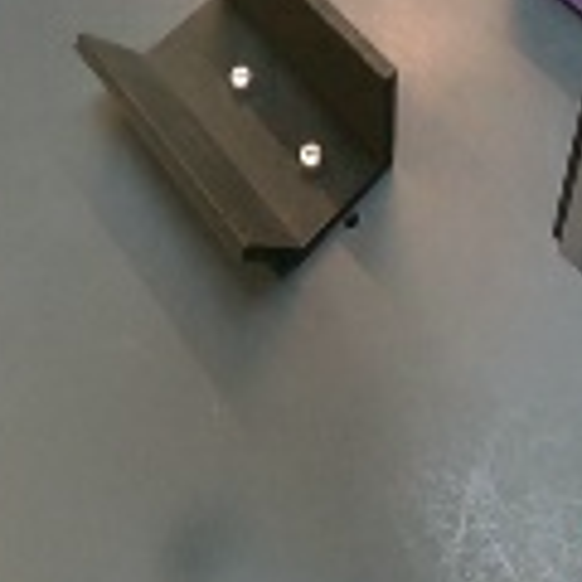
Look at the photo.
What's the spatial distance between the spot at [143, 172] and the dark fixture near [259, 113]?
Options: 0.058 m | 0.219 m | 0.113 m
0.058 m

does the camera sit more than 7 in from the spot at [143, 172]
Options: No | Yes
Yes

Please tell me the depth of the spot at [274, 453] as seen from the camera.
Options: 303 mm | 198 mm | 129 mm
303 mm

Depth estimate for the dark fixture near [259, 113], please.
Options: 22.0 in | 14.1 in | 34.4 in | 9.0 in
14.1 in

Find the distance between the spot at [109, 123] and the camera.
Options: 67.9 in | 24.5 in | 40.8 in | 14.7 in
14.7 in

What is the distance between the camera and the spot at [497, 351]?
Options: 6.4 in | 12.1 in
12.1 in

